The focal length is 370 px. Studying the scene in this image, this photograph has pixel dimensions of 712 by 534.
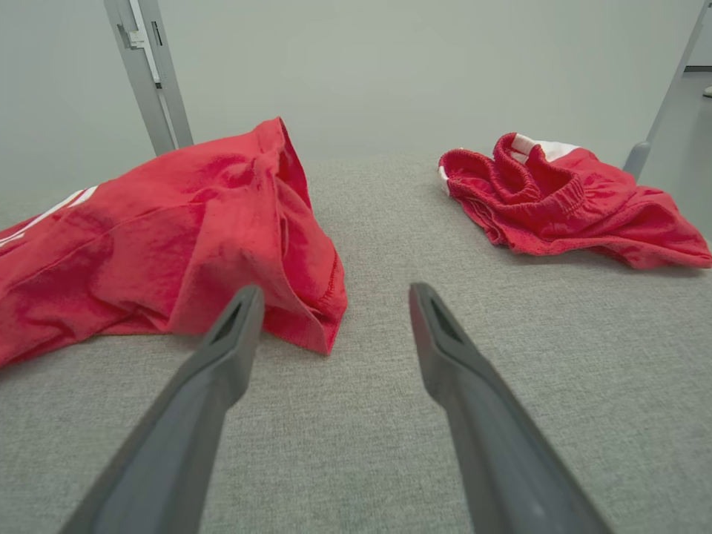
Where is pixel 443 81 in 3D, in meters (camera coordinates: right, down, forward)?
(0.161, -0.344, 0.688)

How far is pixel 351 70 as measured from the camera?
646 millimetres

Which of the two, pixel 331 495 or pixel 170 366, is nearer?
pixel 331 495

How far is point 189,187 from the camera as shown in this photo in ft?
0.642

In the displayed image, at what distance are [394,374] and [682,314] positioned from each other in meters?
0.186

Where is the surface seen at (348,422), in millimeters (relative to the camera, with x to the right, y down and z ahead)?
(-4, 72, 170)

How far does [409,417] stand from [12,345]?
204 millimetres

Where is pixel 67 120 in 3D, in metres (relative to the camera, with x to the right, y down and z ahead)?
(-0.526, -0.268, 0.605)

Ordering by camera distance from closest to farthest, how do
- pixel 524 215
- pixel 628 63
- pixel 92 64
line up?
pixel 524 215 < pixel 92 64 < pixel 628 63

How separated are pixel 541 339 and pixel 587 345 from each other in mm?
25

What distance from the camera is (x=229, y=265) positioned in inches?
6.33

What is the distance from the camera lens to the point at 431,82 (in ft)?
2.248

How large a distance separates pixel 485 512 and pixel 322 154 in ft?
2.361

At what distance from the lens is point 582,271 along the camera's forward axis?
26.2 centimetres

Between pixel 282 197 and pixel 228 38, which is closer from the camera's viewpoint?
pixel 282 197

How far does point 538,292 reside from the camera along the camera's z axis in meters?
0.243

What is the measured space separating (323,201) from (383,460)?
0.743 ft

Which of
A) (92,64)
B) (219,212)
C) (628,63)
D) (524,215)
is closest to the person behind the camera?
(219,212)

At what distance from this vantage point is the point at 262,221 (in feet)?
0.543

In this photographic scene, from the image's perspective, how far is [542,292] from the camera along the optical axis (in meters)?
0.243

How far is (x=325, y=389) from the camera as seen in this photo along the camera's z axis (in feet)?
0.596

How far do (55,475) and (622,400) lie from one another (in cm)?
26.6

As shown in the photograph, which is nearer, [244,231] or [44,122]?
[244,231]
